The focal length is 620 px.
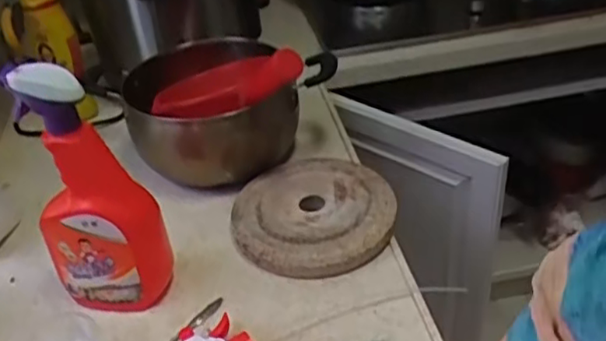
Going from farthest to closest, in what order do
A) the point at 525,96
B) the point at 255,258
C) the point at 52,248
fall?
the point at 525,96 → the point at 255,258 → the point at 52,248

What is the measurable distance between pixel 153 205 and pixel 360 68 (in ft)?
2.721

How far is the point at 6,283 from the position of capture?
0.767 meters

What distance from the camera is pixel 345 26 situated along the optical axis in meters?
1.556

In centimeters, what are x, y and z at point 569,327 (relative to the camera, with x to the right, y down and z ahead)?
(12.7, 7.5, 29.9)

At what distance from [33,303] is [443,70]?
37.74 inches

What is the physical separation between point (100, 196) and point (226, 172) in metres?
0.274

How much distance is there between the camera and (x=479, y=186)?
44.16 inches

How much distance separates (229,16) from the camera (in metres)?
1.112

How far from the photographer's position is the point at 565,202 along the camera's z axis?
6.654 feet

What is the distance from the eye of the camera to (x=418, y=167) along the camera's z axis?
118.5 cm

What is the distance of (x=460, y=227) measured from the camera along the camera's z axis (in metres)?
1.393

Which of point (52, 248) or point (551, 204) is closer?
point (52, 248)

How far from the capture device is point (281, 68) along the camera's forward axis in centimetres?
76.0

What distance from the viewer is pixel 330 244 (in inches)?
29.76

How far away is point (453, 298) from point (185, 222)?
4.267 feet

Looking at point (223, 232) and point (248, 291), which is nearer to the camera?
point (248, 291)

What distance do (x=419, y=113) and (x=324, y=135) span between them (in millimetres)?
574

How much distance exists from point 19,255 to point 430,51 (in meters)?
0.891

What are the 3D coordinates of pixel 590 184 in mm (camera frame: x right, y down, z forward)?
(940, 47, 2043)

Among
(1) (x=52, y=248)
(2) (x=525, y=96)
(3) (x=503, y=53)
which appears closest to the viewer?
(1) (x=52, y=248)

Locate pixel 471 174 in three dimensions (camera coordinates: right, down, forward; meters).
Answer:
(0.290, 0.006, 1.073)

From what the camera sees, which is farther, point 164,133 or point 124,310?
point 164,133
